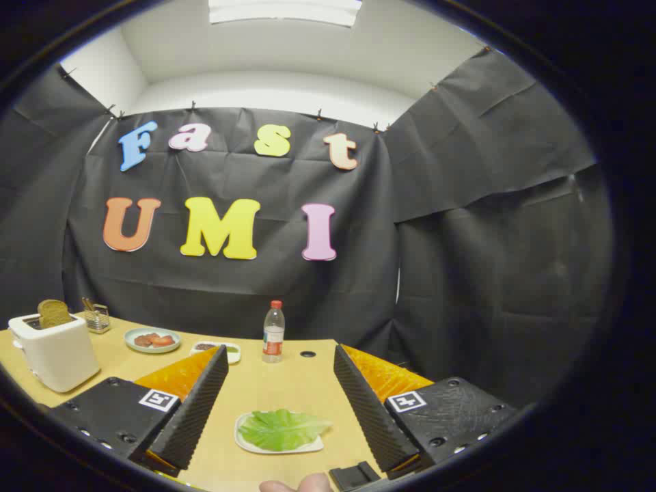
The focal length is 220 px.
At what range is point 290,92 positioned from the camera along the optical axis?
43.32 inches

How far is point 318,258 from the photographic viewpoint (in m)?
1.036

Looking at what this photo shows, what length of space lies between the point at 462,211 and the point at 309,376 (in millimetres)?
851

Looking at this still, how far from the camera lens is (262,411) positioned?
31.8 centimetres

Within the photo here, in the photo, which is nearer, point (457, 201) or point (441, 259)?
point (457, 201)

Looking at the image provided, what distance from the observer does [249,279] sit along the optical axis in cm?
92.4

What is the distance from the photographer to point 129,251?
72.1cm

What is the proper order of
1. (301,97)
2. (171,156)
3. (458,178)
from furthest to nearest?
(301,97) → (171,156) → (458,178)

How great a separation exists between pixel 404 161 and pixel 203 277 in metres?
1.214

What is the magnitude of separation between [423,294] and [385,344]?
394 mm

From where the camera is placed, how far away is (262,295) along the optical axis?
93.0 centimetres

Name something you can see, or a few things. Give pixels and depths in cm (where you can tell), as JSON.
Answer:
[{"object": "wooden counter", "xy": [270, 389], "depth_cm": 41.8}, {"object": "white tray", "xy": [247, 441]}, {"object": "brown bread slice", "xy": [53, 313]}]

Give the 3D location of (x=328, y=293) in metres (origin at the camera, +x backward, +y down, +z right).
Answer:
(-1.052, 0.264, 0.006)

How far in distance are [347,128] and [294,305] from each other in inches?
47.02

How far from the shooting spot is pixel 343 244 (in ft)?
3.561

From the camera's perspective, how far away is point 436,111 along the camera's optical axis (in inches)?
30.27

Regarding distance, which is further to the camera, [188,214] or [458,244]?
[188,214]

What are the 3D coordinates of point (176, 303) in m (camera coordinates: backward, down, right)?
(-0.782, 0.300, -0.665)
